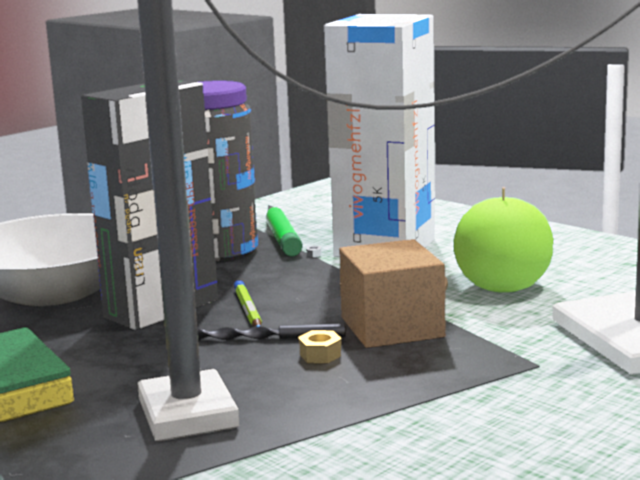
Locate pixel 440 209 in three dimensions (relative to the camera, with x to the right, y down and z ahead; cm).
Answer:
(12.2, -3.1, 115.8)

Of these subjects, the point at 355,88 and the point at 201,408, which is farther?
the point at 355,88

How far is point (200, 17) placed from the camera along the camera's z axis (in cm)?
249.5

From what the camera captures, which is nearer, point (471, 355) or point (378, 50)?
point (471, 355)

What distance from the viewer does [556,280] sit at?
94.1 centimetres

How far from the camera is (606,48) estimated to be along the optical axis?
2059 mm

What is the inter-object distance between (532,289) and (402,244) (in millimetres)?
132

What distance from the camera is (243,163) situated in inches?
39.38

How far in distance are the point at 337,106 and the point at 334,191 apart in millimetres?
76

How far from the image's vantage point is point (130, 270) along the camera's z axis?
85.3cm

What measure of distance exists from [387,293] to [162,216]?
199mm

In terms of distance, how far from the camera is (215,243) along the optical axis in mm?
1008

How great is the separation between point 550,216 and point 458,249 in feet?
10.59

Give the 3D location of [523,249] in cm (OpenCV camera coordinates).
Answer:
(15.6, 0.7, 88.0)

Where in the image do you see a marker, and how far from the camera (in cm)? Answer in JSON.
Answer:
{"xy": [283, 231], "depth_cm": 103.8}

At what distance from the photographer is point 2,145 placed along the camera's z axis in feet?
18.34

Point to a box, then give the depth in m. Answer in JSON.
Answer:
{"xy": [392, 292], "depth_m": 0.808}

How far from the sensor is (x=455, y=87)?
85.35 inches

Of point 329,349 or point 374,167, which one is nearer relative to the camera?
point 329,349
